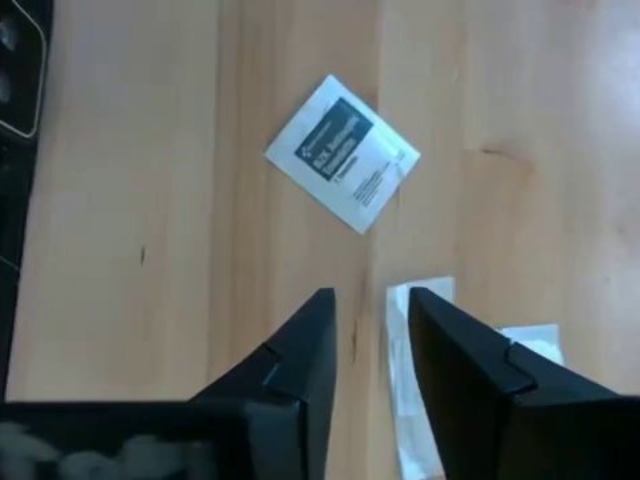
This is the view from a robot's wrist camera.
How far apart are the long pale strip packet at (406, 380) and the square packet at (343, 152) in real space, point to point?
10.7 centimeters
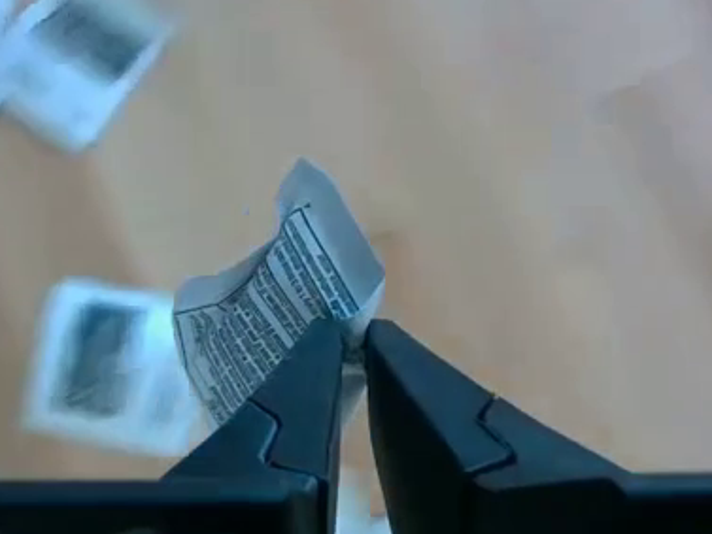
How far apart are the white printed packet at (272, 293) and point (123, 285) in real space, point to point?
11.3 centimeters
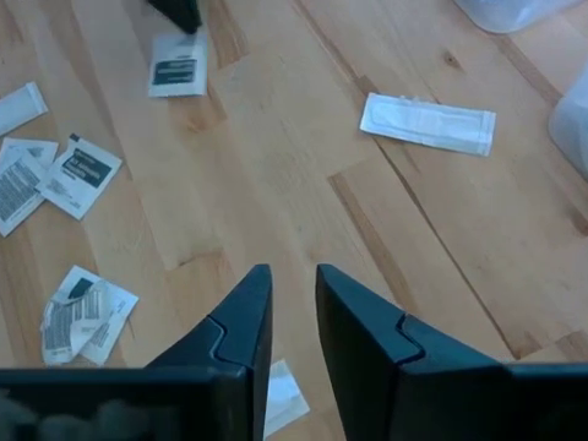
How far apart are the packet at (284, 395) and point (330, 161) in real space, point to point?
16.0 centimeters
